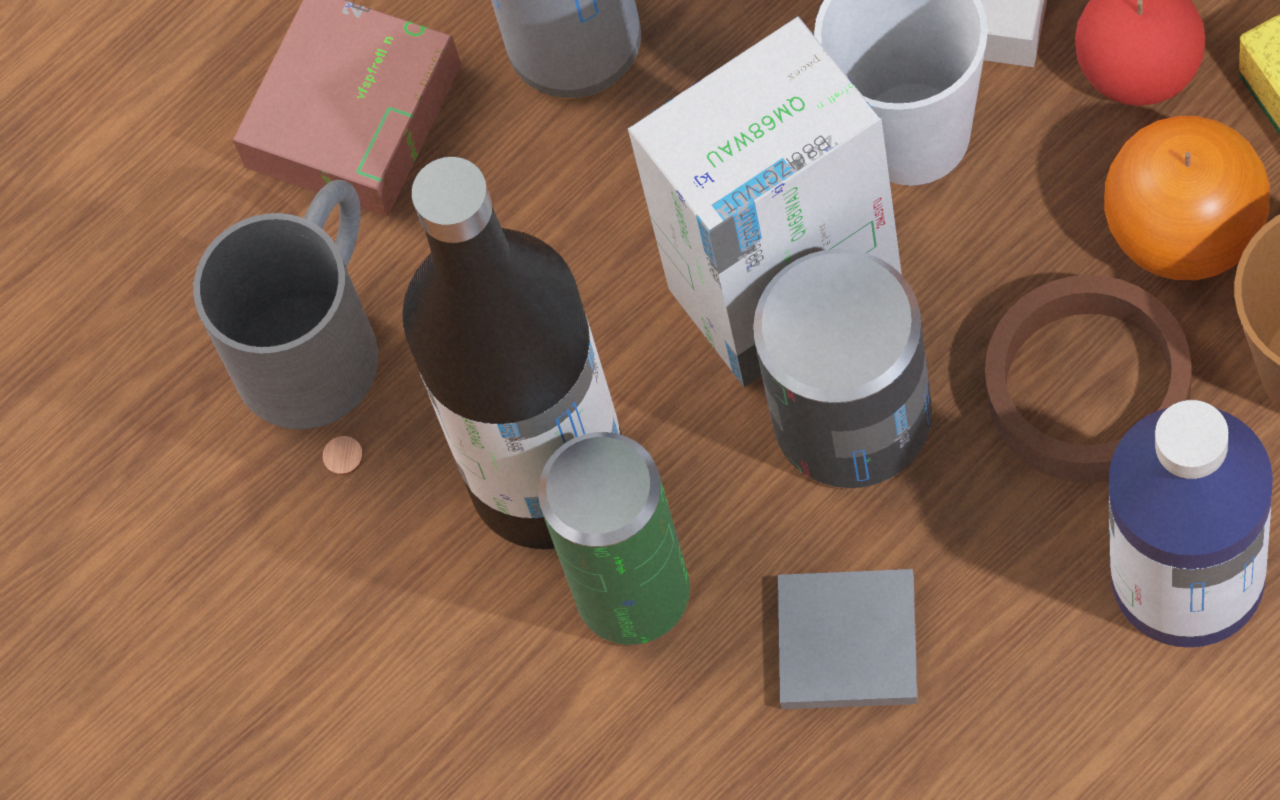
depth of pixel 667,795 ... 1.9 m
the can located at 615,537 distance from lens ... 1.8 m
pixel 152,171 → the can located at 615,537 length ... 0.4 m
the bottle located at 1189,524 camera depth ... 1.7 m
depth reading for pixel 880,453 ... 1.9 m
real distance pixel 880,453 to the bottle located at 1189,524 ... 0.2 m
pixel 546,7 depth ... 1.9 m
